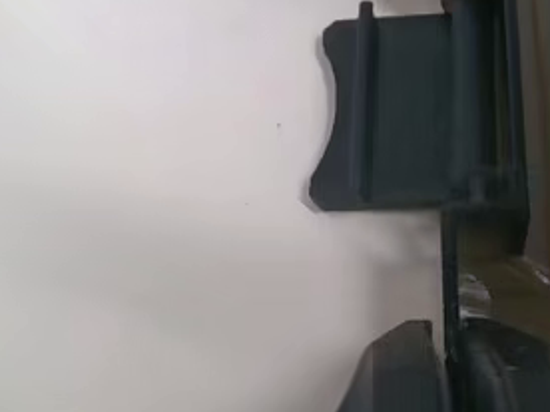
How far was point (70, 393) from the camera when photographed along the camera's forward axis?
0.110 metres

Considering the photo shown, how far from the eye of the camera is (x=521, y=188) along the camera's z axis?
102 mm

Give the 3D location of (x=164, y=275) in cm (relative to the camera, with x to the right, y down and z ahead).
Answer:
(-1.6, 1.0, 11.6)

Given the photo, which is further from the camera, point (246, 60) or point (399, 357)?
point (246, 60)

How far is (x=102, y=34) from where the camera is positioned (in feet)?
0.456

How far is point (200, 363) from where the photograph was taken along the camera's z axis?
0.109m

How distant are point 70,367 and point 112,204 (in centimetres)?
2.6

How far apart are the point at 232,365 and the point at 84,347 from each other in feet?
0.071

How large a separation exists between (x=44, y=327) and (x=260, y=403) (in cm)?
3.4

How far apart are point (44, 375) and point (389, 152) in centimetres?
5.8

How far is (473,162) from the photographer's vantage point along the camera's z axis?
0.348ft

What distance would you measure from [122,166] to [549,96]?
0.065 meters

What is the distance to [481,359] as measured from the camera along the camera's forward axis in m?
0.083

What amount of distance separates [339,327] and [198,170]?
0.111 ft

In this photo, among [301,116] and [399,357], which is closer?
[399,357]

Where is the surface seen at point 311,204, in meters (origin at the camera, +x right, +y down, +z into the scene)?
(0.006, 0.000, 0.117)

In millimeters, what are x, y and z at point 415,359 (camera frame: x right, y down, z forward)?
(15, 17, 83)

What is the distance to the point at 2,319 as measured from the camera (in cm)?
11.8

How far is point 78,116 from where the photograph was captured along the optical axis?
0.433ft

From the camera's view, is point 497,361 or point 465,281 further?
point 465,281

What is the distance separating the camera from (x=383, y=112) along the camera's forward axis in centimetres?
11.6
